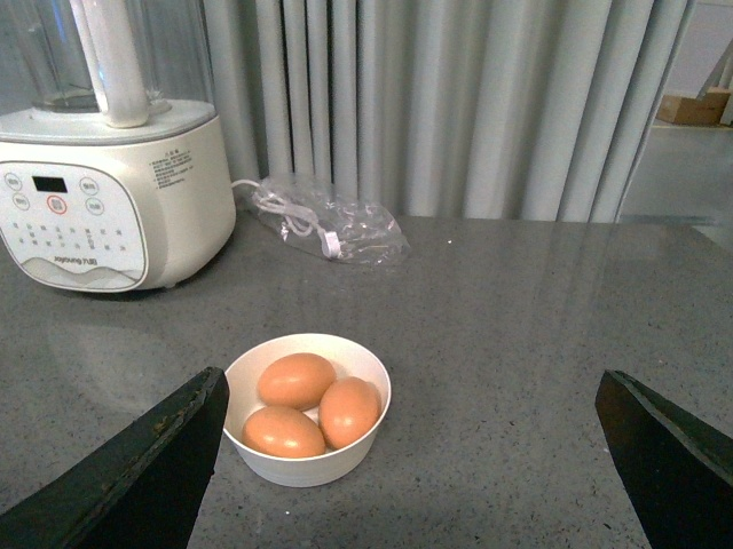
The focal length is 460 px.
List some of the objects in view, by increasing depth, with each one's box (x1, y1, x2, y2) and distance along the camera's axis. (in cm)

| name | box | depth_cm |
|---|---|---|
| brown egg | [242, 406, 325, 459] | 28.4 |
| brown egg | [318, 376, 381, 449] | 30.1 |
| brown egg | [258, 352, 336, 411] | 32.6 |
| white bowl | [223, 334, 392, 487] | 35.4 |
| clear plastic bag | [232, 174, 410, 265] | 61.6 |

